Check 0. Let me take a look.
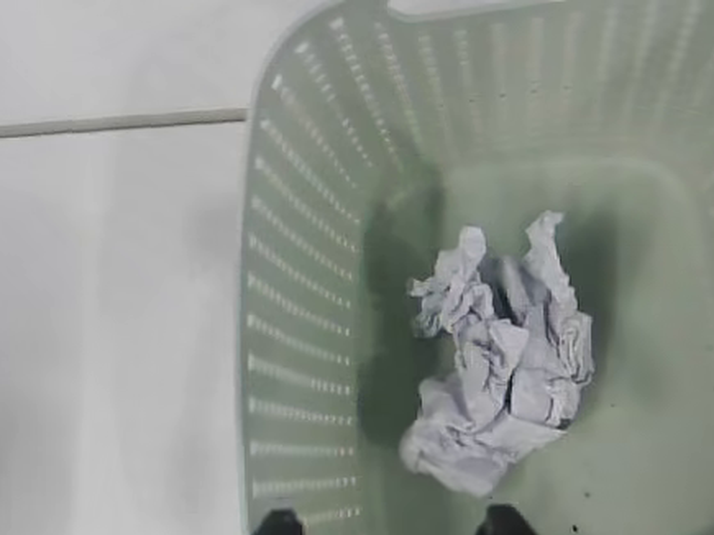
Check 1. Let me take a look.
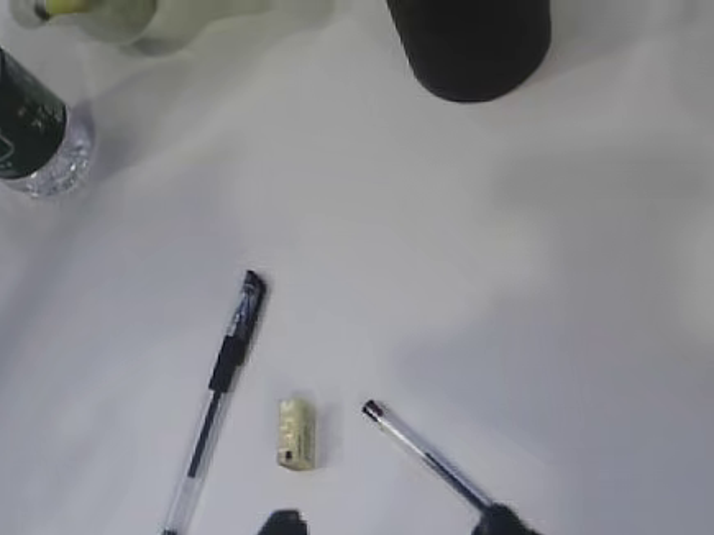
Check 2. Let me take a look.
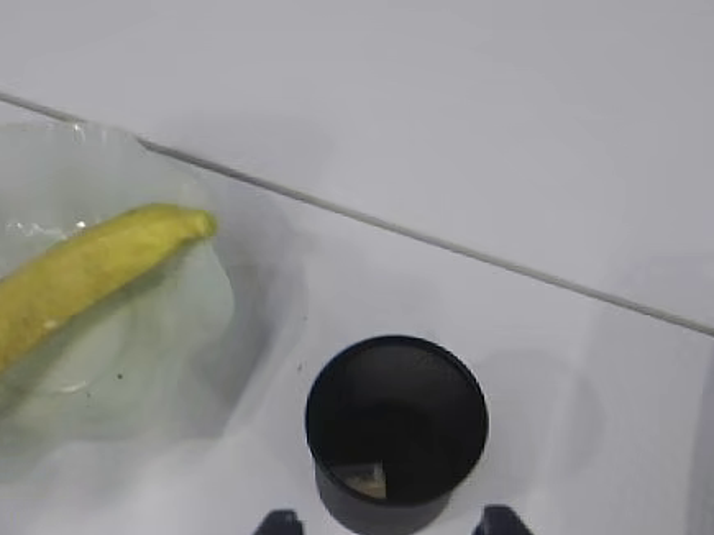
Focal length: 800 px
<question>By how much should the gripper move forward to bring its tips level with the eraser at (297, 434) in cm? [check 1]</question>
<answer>about 24.2 centimeters</answer>
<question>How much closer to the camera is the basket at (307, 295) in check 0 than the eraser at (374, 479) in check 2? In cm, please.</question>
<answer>18.1 centimeters</answer>
